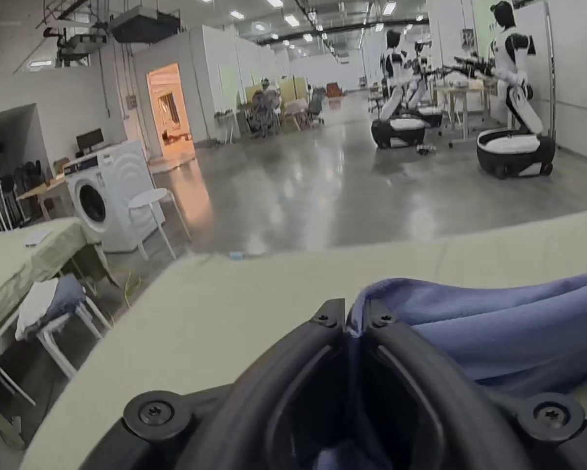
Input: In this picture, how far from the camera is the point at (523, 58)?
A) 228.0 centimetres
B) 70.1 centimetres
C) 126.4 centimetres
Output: C
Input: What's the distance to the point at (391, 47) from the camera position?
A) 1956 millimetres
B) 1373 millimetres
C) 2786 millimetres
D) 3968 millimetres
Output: C
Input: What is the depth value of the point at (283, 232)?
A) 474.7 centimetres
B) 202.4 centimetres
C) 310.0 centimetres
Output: B
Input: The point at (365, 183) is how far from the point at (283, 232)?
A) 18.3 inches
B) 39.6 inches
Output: B
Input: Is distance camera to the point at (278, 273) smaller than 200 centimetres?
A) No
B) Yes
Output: B
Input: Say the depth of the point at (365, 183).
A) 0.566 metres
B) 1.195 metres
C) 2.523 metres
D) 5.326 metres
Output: C
